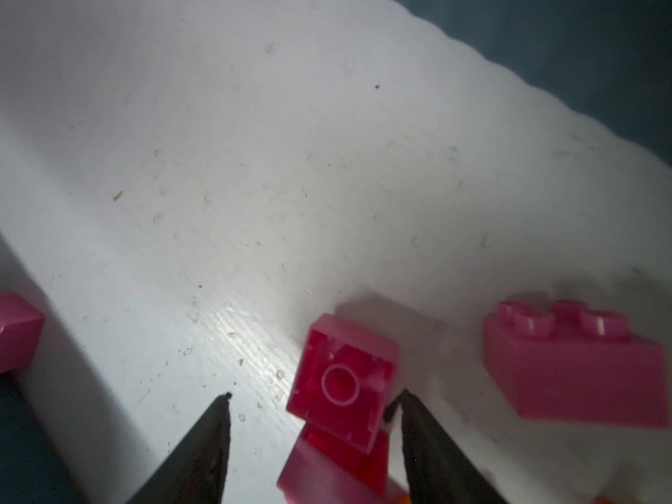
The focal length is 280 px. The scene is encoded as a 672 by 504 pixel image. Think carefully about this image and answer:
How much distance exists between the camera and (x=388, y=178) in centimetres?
11.5

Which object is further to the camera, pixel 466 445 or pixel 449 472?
pixel 466 445

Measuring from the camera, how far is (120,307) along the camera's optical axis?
14.6 cm

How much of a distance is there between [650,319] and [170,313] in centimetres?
19.0

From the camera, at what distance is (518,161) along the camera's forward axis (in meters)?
0.106

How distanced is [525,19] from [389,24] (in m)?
0.056

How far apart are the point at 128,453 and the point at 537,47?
23.7cm

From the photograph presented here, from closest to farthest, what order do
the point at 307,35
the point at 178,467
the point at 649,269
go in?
the point at 178,467
the point at 649,269
the point at 307,35

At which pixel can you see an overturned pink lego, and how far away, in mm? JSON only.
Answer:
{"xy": [345, 383], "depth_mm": 100}

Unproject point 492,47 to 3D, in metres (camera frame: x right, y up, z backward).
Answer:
(0.050, 0.062, -0.094)

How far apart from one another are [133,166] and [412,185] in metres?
0.141

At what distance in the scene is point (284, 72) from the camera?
0.404 feet

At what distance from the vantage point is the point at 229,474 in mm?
134

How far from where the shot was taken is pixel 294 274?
12.5 centimetres

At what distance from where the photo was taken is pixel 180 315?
0.138 metres

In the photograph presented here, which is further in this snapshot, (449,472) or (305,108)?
(305,108)

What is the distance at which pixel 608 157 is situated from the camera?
10.0cm

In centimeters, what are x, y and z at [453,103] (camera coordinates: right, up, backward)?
(4.4, 5.3, -11.0)
